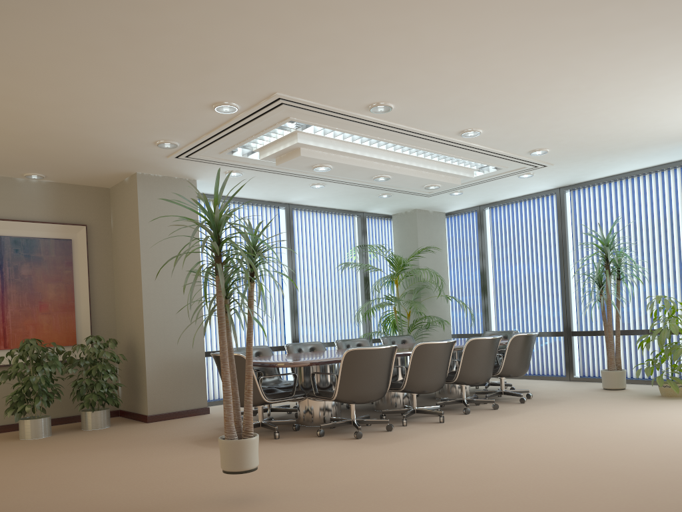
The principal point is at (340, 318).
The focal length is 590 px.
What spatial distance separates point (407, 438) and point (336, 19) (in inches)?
137

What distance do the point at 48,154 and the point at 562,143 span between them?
573cm

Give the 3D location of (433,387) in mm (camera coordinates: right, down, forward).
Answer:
(958, 718, 6103)

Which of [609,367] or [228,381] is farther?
[609,367]

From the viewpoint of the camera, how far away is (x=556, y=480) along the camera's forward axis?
149 inches

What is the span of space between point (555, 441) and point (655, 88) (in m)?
3.27

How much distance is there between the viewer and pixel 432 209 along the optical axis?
10.5m

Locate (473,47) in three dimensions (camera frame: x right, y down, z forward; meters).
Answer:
(0.96, -1.97, 4.29)

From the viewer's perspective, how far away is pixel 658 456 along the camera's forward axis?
4278 mm

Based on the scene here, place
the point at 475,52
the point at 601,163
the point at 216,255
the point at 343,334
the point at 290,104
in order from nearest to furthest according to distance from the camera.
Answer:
1. the point at 216,255
2. the point at 475,52
3. the point at 290,104
4. the point at 601,163
5. the point at 343,334

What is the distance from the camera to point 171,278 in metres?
7.37

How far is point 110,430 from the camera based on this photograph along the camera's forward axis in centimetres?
669

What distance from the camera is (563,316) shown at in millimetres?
9251

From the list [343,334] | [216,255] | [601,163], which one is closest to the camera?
[216,255]

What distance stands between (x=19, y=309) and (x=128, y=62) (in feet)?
13.2

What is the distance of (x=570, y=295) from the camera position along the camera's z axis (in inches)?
361

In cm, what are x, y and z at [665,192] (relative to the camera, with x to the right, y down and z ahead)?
(452, -176, 820)

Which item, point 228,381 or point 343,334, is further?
point 343,334

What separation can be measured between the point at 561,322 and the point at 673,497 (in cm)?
632

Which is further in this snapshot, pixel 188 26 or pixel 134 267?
pixel 134 267

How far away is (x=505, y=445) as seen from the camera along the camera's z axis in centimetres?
488

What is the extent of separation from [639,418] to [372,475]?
3.19 metres

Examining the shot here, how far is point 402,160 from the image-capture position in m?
6.97
